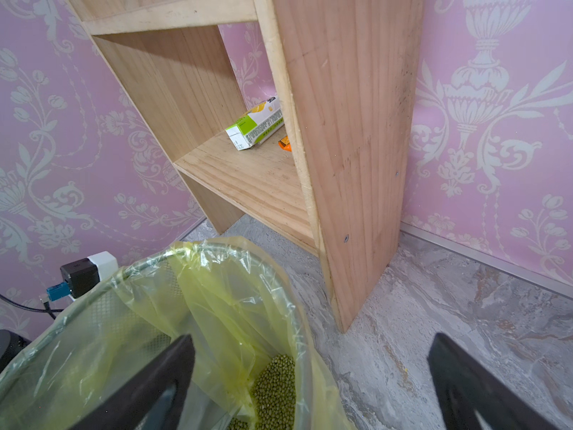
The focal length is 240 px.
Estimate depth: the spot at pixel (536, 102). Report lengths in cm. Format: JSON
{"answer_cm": 26.6}

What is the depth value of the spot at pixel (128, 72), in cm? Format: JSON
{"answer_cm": 40.3}

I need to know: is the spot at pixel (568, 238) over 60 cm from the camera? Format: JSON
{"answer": false}

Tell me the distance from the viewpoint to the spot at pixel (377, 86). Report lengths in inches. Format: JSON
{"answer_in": 8.4}

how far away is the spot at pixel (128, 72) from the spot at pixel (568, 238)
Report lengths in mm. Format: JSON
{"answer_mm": 725}

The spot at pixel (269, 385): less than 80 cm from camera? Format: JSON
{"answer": true}

